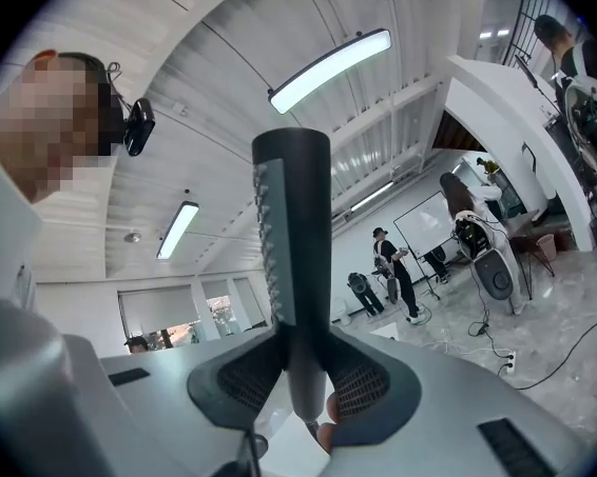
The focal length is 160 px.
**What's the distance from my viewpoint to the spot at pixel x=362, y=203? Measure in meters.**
About 3.531 m.

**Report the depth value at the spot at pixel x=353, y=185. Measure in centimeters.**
338.3 cm from the camera.

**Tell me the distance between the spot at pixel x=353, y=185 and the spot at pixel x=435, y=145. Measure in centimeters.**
About 223.4 cm apart.

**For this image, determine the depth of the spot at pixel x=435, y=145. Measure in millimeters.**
It's roughly 2690 mm from the lens.

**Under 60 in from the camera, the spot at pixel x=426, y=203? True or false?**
false

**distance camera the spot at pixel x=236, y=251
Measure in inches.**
The depth is 142.5 in.

